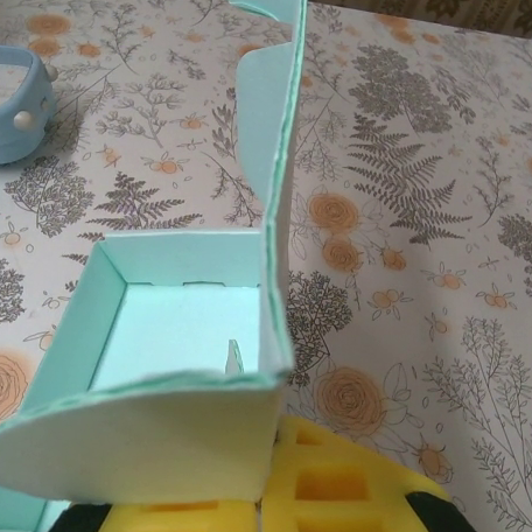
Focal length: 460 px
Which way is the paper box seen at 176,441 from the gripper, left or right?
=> left
